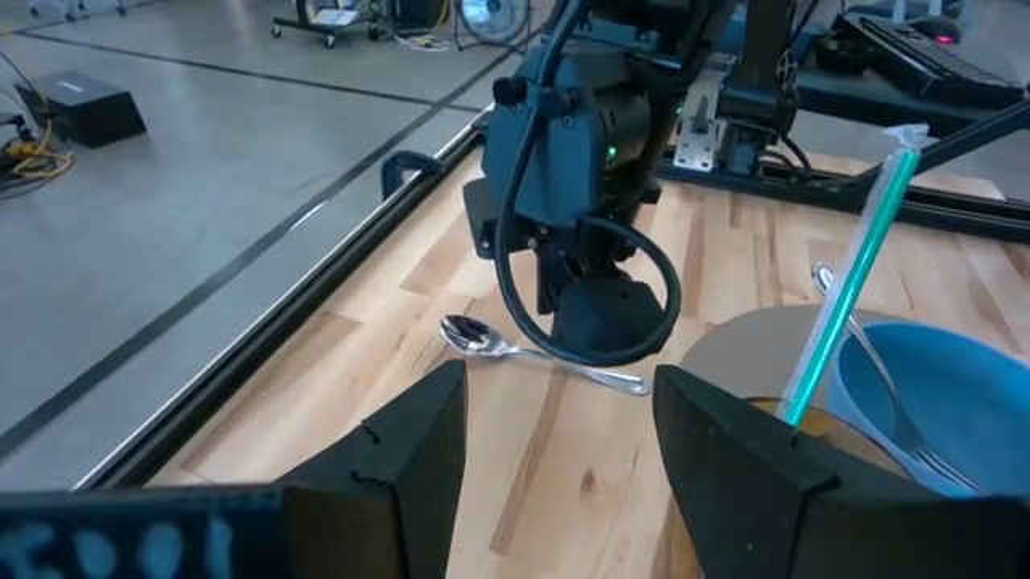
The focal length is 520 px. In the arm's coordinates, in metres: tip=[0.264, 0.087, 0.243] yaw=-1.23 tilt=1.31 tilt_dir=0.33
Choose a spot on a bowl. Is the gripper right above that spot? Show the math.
Bowl: at (963, 383)
Where the gripper would land: below the image
Gap right in the image ≈ 0.324 m
Gap up in the image ≈ 0.197 m
Image right, in the arm's axes = (cos(yaw), sin(yaw)) = (cos(-1.23), sin(-1.23)) = (0.334, -0.942)
Image up, in the arm's axes = (-sin(yaw), cos(yaw)) = (0.942, 0.334)
Move = gap right × image right + gap up × image up = 0.324 × (0.334, -0.942) + 0.197 × (0.942, 0.334) = (0.294, -0.239) m
New position = tip + move = (0.264, 0.087) + (0.294, -0.239) = (0.558, -0.152) m
Length of the move = √(0.294² + (-0.239)²) = 0.379 m
Lined up (within 0.02 m)? 0.379 ≥ 0.02, so no
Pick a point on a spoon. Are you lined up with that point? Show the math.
Spoon: at (473, 338)
Where the gripper would land: below the image
Gap right in the image ≈ -0.043 m
Gap up in the image ≈ 0.260 m
Image right, in the arm's axes = (cos(yaw), sin(yaw)) = (cos(-1.23), sin(-1.23)) = (0.334, -0.942)
Image up, in the arm's axes = (-sin(yaw), cos(yaw)) = (0.942, 0.334)
Move = gap right × image right + gap up × image up = -0.043 × (0.334, -0.942) + 0.260 × (0.942, 0.334) = (0.231, 0.127) m
New position = tip + move = (0.264, 0.087) + (0.231, 0.127) = (0.495, 0.214) m
Length of the move = √(0.231² + 0.127²) = 0.264 m
Lined up (within 0.02 m)? 0.264 ≥ 0.02, so no
